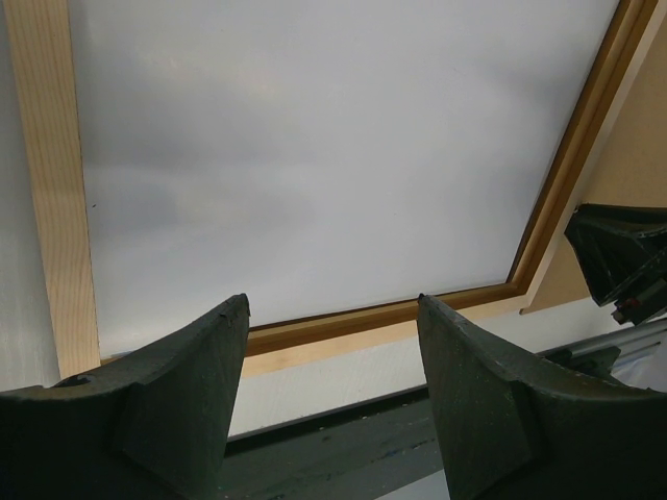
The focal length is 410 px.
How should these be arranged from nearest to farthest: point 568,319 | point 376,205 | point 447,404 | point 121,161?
point 447,404, point 121,161, point 376,205, point 568,319

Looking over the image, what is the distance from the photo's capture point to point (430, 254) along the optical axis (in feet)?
0.89

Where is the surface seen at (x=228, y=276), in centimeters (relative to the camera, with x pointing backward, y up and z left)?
(-19.9, -1.0, 5.2)

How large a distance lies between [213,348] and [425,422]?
33.3cm

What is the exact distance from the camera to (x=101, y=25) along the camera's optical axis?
13.0cm

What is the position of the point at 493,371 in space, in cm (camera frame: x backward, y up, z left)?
(-7.9, -2.2, -3.1)

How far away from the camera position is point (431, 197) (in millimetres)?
247

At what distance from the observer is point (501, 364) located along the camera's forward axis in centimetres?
8.3

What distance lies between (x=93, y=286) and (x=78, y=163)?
0.159 ft

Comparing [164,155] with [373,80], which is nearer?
[164,155]

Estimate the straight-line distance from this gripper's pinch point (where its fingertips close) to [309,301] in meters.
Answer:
0.09

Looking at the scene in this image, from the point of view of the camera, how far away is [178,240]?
17.7cm

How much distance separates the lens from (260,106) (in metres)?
0.17

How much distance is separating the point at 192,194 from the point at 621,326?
618mm

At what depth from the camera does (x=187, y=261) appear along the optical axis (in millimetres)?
184

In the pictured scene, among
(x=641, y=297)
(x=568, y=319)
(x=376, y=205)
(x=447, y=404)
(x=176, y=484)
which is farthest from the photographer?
(x=568, y=319)

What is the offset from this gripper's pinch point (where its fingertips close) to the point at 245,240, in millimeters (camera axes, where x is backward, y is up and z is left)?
(-45, 25, 41)

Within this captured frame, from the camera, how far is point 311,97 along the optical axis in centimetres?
17.8

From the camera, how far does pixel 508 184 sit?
0.919 feet

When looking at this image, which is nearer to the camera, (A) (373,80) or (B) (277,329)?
(A) (373,80)

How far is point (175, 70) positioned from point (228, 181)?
0.156 ft

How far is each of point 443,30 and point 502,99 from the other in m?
0.07

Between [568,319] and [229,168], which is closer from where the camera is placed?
[229,168]

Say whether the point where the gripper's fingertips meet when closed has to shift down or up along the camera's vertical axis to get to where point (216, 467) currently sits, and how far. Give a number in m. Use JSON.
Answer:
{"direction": "down", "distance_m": 0.040}

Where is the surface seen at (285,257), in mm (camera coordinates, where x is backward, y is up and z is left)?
(-211, -1, 26)

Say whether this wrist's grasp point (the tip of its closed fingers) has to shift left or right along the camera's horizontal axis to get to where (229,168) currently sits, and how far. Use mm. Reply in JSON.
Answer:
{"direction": "left", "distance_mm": 43}

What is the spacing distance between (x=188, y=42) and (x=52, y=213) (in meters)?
0.08
